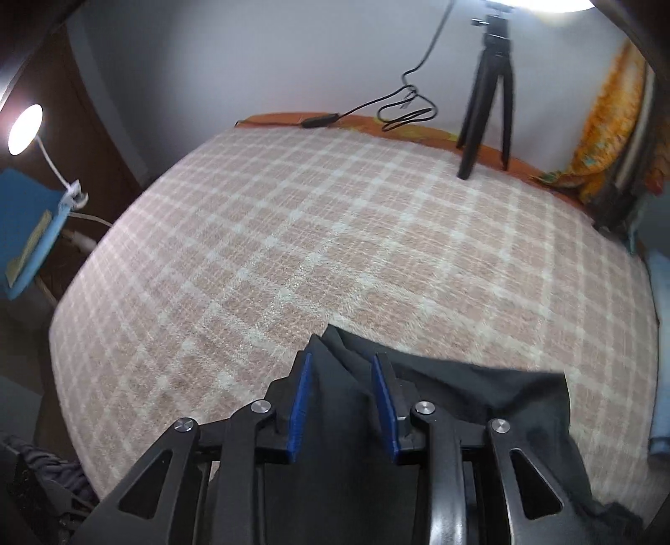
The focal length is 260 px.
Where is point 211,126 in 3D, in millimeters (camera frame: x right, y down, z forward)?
(-362, -486, 590)

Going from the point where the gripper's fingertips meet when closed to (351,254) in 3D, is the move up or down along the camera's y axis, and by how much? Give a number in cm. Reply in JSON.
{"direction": "up", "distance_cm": 6.7}

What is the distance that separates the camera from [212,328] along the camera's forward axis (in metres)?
0.189

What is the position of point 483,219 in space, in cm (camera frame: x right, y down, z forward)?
(14.3, -6.9, 21.2)

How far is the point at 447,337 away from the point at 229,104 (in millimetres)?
677

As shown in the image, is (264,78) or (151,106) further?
(151,106)

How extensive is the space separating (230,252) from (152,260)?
0.117m

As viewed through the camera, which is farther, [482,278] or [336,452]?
[482,278]

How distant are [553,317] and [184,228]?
38.7cm

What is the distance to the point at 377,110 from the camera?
12.23 inches

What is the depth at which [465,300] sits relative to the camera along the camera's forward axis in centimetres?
17.3

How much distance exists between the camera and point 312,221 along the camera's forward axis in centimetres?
23.5

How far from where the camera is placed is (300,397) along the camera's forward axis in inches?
3.40

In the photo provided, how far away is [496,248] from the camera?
7.58 inches

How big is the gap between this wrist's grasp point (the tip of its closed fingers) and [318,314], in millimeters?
60

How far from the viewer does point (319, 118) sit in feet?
1.172

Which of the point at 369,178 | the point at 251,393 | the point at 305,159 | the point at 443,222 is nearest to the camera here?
the point at 251,393

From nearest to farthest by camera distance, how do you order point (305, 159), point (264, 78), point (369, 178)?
1. point (369, 178)
2. point (305, 159)
3. point (264, 78)

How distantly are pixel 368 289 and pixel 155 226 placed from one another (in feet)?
0.998

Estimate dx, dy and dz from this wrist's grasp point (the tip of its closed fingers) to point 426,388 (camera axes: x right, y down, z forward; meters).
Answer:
(0.052, 0.020, 0.007)

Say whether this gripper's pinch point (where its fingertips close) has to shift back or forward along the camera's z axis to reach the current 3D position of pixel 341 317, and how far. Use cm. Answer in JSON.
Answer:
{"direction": "forward", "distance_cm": 5.1}

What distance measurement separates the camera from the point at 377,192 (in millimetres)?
246

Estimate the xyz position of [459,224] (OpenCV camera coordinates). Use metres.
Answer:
(0.114, -0.062, 0.212)

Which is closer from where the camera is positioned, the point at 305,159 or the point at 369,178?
the point at 369,178

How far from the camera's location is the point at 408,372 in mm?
144

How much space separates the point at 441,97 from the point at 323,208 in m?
0.228

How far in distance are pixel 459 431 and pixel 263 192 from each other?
289mm
